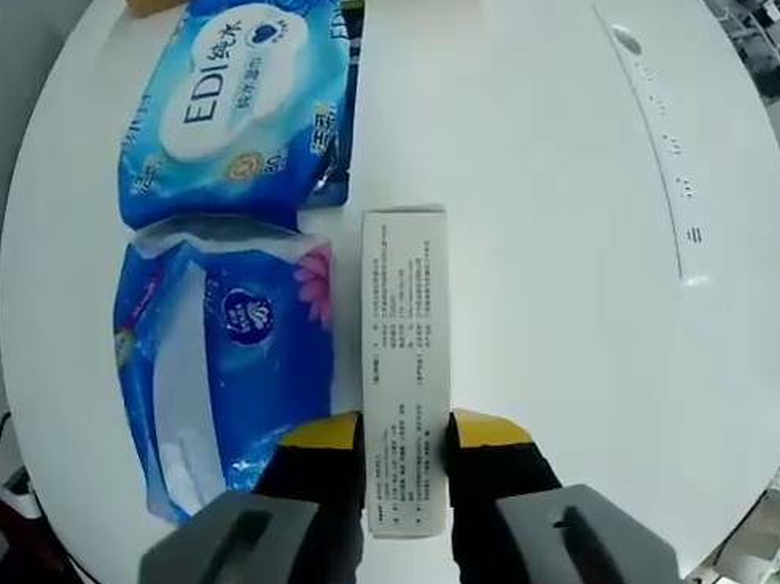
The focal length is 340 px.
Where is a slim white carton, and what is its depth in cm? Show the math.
Position in the image: (405, 352)
Edge pixels: (363, 373), (449, 373)
Size in the image = 449 - 363 = 86 px
Physical size ≈ 2.7 cm
Depth = focal length * physical size / size in the image = 340 * 2.7 / 86 = 10.7 cm
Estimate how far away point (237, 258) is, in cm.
10.7
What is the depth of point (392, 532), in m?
0.091
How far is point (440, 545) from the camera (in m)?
0.149
